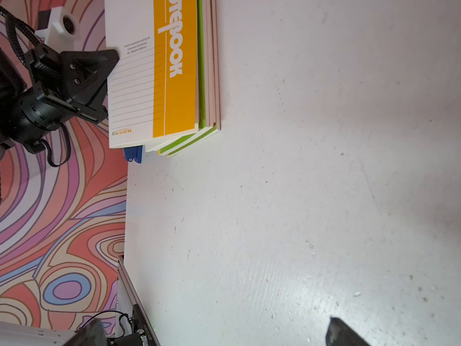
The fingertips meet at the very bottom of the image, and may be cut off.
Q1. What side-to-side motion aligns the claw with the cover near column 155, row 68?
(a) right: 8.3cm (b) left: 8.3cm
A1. b

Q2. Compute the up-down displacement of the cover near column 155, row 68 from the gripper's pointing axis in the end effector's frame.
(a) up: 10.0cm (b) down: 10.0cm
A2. a

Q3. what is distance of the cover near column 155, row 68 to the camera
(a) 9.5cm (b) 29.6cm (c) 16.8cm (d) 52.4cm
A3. b

